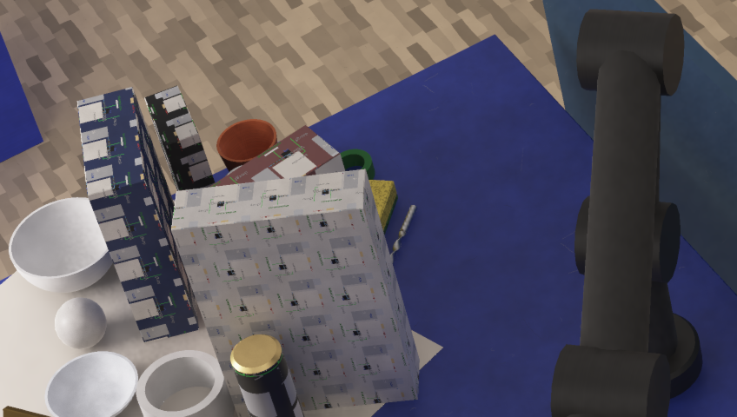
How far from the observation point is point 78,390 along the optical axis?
291.9cm

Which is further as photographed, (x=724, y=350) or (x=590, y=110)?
(x=590, y=110)

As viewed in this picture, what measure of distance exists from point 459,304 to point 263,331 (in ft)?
0.836

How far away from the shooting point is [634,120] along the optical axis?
2.512 meters

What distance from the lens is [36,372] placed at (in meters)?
2.958

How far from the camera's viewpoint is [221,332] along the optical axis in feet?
9.038

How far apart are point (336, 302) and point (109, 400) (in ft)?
1.071

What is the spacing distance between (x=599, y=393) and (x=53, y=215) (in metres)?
0.954

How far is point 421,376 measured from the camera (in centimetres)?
283.8

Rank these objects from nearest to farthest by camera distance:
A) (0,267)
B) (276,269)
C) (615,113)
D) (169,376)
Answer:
1. (615,113)
2. (276,269)
3. (169,376)
4. (0,267)

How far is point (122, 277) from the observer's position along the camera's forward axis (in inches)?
113.48

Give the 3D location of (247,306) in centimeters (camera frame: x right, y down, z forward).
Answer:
(-12.3, 9.9, 272.6)

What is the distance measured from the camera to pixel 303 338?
2.756 m

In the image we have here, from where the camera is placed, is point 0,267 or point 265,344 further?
point 0,267

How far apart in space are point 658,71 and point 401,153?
1.912ft

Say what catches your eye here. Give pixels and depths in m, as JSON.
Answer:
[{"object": "ball", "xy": [80, 323], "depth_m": 2.929}, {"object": "box", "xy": [301, 285], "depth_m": 2.700}]

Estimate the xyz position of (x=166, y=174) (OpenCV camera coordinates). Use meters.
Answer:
(-0.336, -0.057, 4.480)

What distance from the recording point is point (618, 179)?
246.7 centimetres
